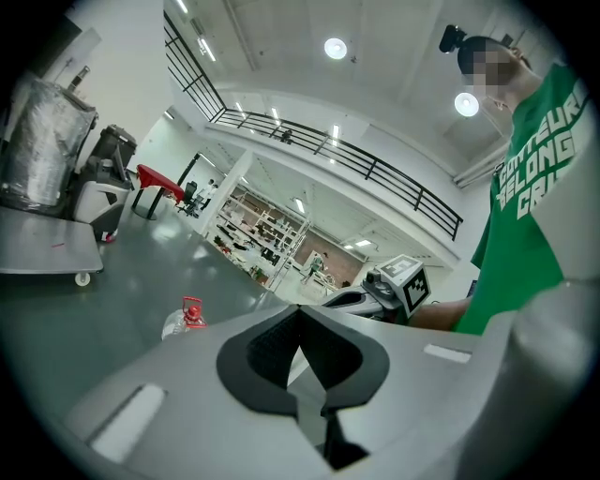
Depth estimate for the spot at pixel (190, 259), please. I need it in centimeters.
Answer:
The spot at pixel (190, 259) sits about 192.1 cm away.
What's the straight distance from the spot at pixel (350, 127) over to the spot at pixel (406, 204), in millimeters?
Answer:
Just about 4127 mm.
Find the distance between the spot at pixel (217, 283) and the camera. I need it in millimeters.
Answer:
Estimated at 1869 mm.
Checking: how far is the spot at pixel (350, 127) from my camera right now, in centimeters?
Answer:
Estimated at 436.4 cm.
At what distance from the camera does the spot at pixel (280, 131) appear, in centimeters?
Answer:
The spot at pixel (280, 131) sits about 319.1 cm away.
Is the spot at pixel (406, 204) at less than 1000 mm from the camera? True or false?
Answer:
False
